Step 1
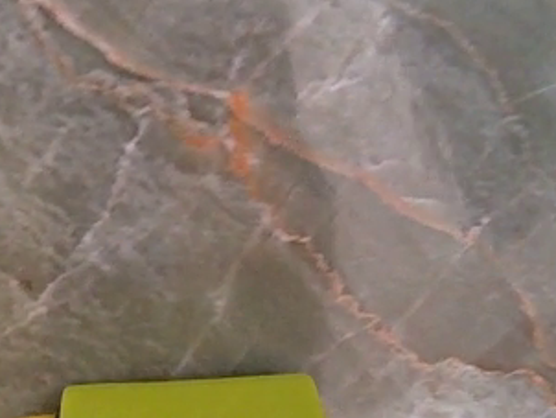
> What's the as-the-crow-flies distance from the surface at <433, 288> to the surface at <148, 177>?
Close to 0.04 m.
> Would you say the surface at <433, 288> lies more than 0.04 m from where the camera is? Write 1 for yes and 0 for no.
1
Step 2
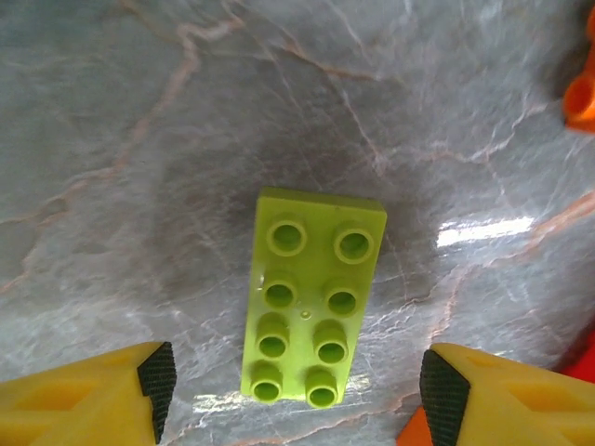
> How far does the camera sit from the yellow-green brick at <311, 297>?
It's roughly 0.10 m from the lens.
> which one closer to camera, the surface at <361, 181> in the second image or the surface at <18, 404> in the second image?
The nearer one is the surface at <18, 404> in the second image.
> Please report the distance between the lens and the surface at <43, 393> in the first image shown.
0.09 m from the camera.
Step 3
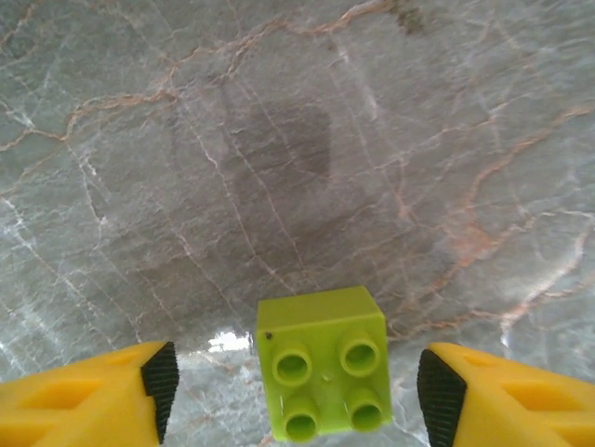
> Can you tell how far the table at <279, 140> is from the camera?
It's roughly 0.10 m from the lens.
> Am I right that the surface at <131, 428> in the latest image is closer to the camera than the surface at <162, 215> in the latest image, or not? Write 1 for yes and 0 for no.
1
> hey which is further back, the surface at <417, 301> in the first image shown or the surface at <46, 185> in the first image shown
Probably the surface at <417, 301> in the first image shown.
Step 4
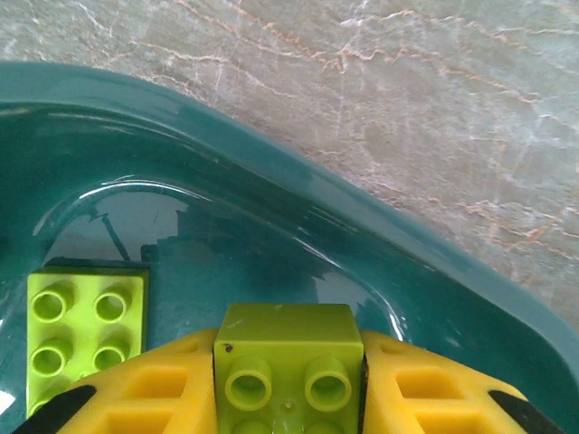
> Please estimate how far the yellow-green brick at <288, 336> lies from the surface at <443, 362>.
0.03 m or so.
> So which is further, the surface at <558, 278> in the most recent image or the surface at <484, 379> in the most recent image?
The surface at <558, 278> in the most recent image, I'd say.
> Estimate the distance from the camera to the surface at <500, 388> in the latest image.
Its depth is about 0.06 m.
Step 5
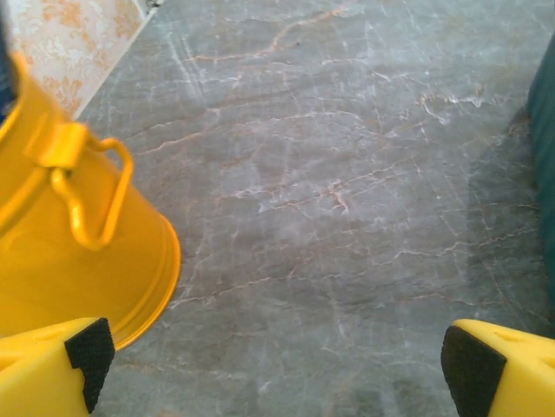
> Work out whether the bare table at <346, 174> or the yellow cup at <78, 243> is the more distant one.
Probably the bare table.
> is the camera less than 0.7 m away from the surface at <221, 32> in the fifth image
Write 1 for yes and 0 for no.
1
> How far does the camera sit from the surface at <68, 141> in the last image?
Maybe 0.11 m.
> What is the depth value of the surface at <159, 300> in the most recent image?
About 0.17 m.
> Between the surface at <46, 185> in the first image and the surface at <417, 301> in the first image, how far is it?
Just about 0.05 m.
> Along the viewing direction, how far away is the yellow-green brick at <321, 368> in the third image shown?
The camera is 0.09 m from the yellow-green brick at <321, 368> in the third image shown.
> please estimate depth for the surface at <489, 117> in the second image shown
I'd estimate 0.09 m.
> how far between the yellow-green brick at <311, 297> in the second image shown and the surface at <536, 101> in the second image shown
That's roughly 0.07 m.
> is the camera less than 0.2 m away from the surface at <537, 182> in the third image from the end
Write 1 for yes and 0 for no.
1
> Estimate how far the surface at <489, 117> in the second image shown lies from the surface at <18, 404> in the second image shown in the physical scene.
It comes to 0.11 m.
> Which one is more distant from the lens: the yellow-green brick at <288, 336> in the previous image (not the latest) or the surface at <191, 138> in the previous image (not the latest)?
The surface at <191, 138> in the previous image (not the latest) is more distant.
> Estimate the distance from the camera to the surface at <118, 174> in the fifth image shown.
Depth: 0.15 m.
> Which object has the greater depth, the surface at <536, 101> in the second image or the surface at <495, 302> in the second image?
The more distant is the surface at <495, 302> in the second image.
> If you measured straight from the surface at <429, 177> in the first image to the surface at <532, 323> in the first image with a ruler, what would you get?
0.03 m or so.
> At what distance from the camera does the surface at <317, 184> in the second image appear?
About 0.10 m from the camera.
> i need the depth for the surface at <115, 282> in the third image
0.10 m or so.
